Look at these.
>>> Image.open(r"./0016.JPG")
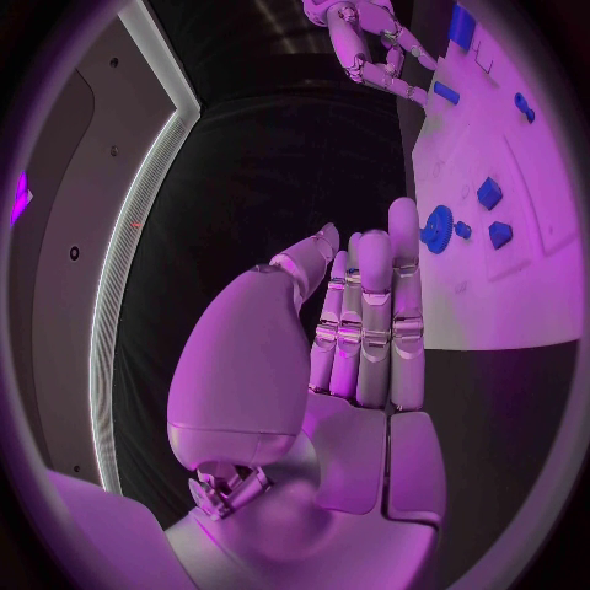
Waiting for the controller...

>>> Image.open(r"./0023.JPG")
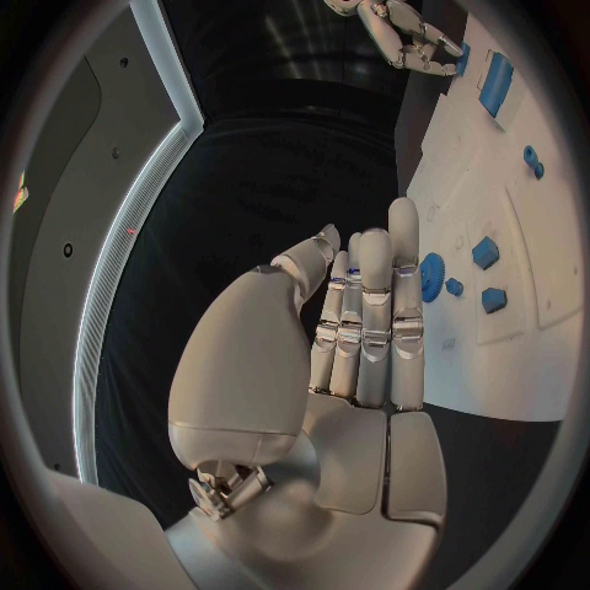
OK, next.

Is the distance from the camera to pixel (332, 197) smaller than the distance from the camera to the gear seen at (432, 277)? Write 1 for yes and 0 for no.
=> 0
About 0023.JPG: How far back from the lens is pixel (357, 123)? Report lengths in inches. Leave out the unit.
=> 32.2
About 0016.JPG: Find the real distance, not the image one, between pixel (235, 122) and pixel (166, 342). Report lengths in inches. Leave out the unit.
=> 49.2
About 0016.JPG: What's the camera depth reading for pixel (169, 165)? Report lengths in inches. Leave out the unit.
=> 42.8
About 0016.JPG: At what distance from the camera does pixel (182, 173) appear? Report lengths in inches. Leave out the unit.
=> 38.3
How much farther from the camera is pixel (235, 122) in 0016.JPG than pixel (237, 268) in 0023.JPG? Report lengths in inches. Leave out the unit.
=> 8.6
